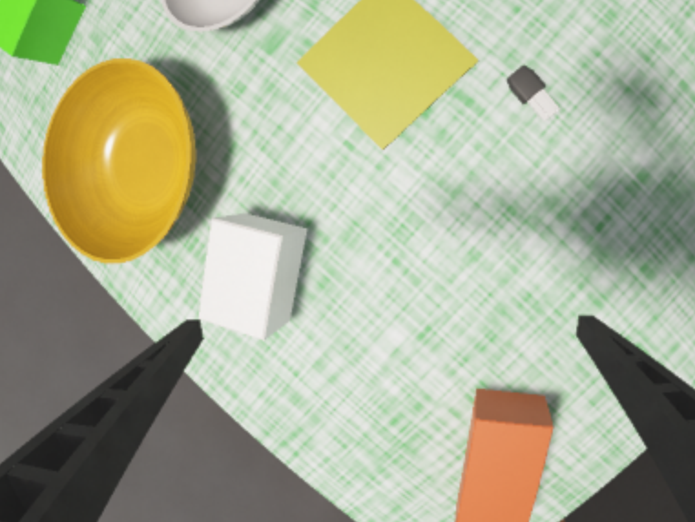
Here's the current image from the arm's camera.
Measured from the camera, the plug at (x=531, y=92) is 9.9 inches away.
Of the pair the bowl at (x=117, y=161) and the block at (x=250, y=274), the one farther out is the bowl.
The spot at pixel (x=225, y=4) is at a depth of 11.7 inches.
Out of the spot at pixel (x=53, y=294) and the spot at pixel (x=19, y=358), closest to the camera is the spot at pixel (x=19, y=358).
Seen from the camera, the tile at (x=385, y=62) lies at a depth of 10.9 inches.
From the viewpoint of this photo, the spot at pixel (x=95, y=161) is 13.2 inches away.
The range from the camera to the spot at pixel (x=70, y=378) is 21.9 inches.
